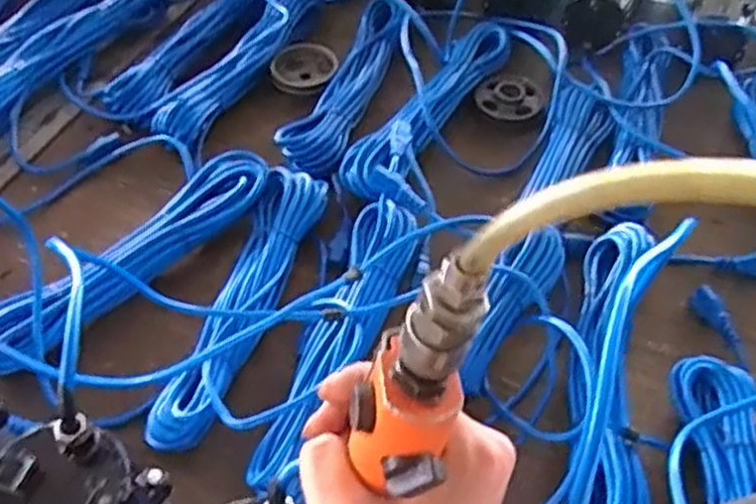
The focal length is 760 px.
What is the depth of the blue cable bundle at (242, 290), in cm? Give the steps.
Edge pixels: (305, 174), (166, 451)
True size ≈ 31.4 cm
Size in the image = √((305 − 166)² + (451 − 174)²) = 310 px
Distance from the camera = focal length × true size ÷ size in the image = 760 × 31.4 ÷ 310 = 77.0 cm
